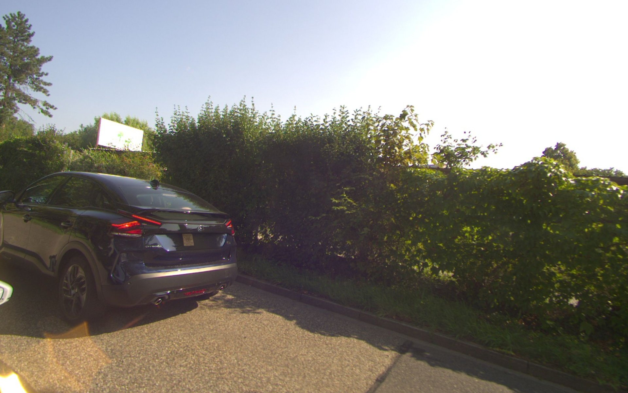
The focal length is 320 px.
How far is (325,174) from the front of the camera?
6126mm

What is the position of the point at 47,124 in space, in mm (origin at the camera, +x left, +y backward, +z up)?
(11282, -13576, 3250)

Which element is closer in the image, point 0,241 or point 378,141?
point 0,241

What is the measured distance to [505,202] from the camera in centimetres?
495

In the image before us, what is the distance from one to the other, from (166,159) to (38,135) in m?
8.56

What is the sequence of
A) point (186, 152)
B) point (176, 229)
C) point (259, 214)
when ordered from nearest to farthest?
point (176, 229) → point (259, 214) → point (186, 152)

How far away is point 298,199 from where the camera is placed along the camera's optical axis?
249 inches

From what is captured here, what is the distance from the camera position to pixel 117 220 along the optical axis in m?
3.21

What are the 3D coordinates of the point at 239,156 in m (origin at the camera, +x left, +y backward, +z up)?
(1.66, -7.09, 1.03)

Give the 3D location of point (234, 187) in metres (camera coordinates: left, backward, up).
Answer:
(1.87, -7.38, 0.38)

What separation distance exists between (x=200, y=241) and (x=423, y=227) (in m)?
3.53

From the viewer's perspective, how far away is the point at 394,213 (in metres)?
5.46

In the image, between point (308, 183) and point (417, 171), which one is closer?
point (417, 171)

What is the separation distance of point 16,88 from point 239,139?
46.0 m

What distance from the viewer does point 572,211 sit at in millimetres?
4311

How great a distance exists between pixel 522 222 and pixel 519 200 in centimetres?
52

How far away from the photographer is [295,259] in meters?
6.44

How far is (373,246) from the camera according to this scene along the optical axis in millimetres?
5709

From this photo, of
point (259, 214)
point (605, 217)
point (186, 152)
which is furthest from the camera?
point (186, 152)

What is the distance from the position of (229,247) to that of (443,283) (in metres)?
3.88

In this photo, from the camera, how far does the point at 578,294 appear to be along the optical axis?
4258 mm

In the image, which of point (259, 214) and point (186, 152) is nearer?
point (259, 214)

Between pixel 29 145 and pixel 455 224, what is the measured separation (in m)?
16.5
